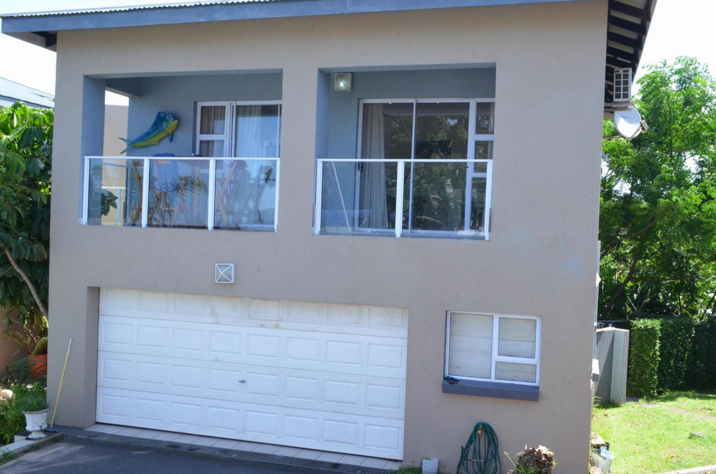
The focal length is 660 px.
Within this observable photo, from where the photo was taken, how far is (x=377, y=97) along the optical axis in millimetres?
10140

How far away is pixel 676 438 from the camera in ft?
34.2

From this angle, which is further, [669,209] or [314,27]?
[669,209]

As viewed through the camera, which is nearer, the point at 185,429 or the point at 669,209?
the point at 185,429

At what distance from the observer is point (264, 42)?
9.30 meters

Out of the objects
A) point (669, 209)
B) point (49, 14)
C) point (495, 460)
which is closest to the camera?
point (495, 460)

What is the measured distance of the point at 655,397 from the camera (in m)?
14.3

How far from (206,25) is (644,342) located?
1101 centimetres

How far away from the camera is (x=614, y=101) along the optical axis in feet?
33.4

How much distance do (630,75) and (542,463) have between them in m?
6.01

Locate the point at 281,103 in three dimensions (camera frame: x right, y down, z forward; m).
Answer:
(-1.15, -2.01, 10.08)

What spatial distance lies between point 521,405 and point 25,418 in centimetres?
702

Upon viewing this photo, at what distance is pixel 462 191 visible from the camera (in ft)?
27.6

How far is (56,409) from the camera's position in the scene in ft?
33.7

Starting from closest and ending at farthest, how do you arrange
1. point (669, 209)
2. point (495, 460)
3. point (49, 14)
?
point (495, 460)
point (49, 14)
point (669, 209)

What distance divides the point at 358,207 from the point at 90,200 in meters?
4.21

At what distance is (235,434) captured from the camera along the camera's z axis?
31.8 ft

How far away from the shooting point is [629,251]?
17.5m

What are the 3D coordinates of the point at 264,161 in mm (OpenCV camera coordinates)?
(-1287, -1052, 9277)

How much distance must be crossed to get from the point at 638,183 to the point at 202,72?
1146cm

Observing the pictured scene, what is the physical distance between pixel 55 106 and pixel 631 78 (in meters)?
8.77

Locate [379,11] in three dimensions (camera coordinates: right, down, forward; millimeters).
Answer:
(280, -2854, 8415)

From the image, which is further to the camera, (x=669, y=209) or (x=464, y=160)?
(x=669, y=209)
